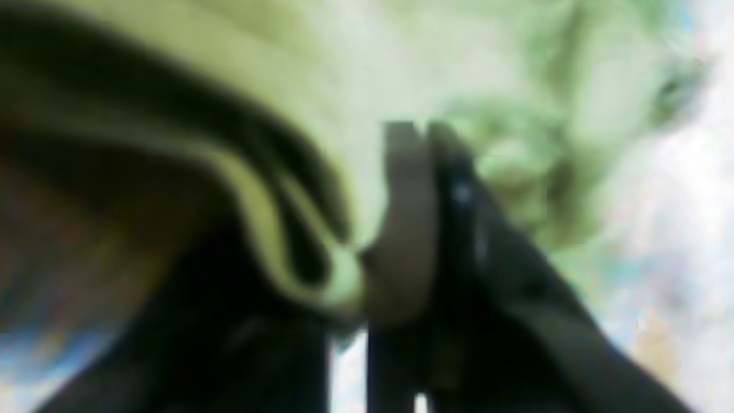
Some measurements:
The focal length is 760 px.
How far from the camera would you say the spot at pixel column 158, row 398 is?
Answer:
Approx. 70 mm.
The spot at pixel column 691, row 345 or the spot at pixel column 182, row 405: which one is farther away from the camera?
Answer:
The spot at pixel column 691, row 345.
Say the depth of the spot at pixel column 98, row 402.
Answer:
Approx. 70 mm.
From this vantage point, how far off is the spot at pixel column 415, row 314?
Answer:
Approx. 98 mm.
